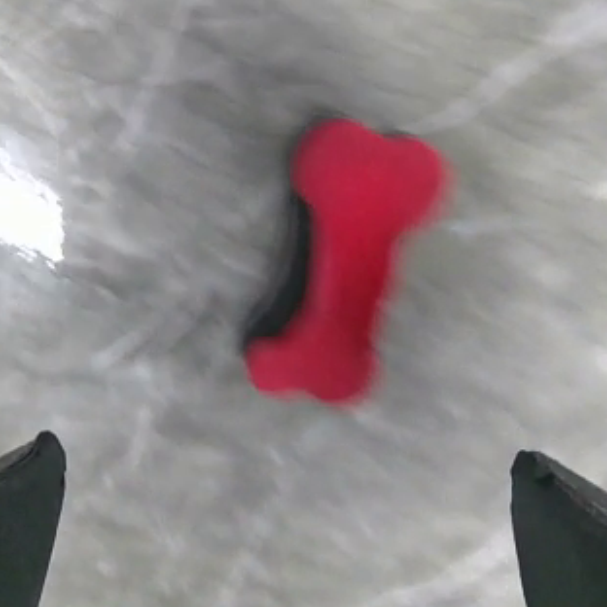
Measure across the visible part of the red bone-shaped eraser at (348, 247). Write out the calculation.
Real size ≈ 6.9 cm
Edges: (311, 396), (378, 130)
Apparent size = √((378 − 311)² + (396 − 130)²) = 274 px
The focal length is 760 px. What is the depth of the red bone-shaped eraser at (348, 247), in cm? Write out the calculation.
Distance from the camera = focal length × real size / apparent size = 760 × 6.9 / 274 = 19.1 cm
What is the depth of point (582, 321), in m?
0.230
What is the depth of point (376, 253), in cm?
18.8
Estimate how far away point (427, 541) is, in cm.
25.8
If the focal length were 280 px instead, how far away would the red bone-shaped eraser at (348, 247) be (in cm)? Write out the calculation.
Distance from the camera = focal length × real size / apparent size = 280 × 6.9 / 274 = 7.1 cm
